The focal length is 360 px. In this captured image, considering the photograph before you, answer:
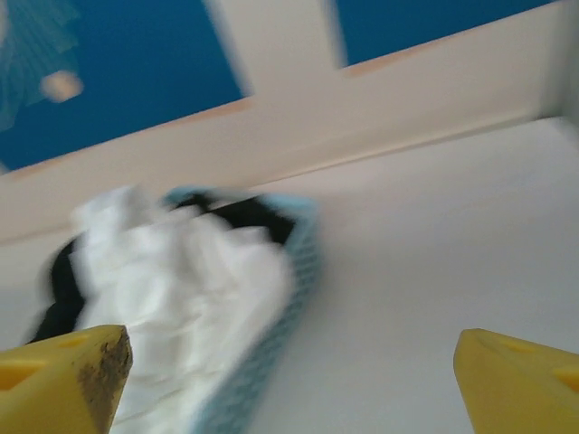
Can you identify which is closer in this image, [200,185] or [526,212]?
[526,212]

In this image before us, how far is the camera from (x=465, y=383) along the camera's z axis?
90mm

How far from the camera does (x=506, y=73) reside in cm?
44.8

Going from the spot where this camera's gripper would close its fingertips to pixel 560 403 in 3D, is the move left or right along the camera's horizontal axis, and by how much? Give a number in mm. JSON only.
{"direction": "right", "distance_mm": 45}

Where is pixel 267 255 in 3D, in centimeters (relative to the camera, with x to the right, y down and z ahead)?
(-1.7, 3.2, 30.1)

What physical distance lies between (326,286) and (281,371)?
0.10 metres

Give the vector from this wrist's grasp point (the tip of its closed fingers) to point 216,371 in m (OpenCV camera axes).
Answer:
(-0.052, 0.077, 0.159)

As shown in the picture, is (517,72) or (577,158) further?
(517,72)

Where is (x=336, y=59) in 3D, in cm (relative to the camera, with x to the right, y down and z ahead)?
(5.9, -19.3, 43.2)

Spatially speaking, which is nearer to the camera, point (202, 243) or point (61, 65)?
point (202, 243)

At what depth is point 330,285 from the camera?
1.236 feet

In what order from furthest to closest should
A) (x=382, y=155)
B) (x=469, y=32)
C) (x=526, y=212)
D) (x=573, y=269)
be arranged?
(x=382, y=155)
(x=469, y=32)
(x=526, y=212)
(x=573, y=269)

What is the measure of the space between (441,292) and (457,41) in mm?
300

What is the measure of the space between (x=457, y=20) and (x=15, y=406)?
49.5cm

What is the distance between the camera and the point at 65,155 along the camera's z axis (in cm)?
52.1

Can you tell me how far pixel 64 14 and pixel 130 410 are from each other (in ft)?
1.36

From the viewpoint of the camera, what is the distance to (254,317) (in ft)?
0.87

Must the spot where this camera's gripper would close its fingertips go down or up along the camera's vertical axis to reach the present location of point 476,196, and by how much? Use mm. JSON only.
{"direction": "up", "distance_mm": 57}

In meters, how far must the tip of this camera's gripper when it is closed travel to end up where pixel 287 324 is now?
0.26

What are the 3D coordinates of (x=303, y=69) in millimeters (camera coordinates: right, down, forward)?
(20, -184, 440)

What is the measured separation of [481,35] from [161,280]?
0.45 metres

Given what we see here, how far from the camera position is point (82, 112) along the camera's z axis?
47.4 cm

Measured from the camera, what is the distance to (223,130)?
1.629 feet

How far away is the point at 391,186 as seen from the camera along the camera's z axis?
0.45 meters

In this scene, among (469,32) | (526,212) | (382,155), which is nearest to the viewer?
(526,212)

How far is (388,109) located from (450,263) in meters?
0.23

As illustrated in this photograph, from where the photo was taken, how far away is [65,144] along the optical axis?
0.51 m
